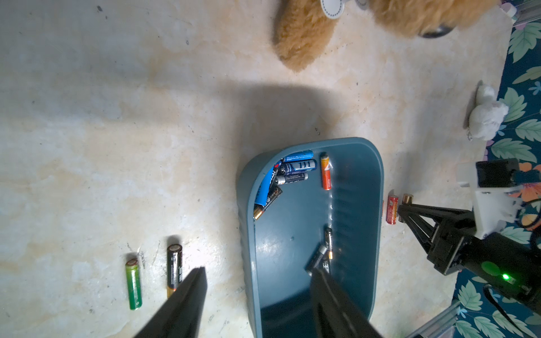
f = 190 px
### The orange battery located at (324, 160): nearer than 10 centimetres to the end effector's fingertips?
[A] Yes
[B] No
B

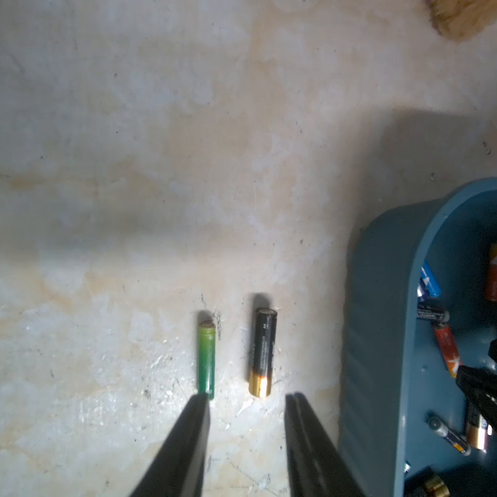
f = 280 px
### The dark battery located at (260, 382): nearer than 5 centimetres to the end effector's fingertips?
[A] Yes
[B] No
B

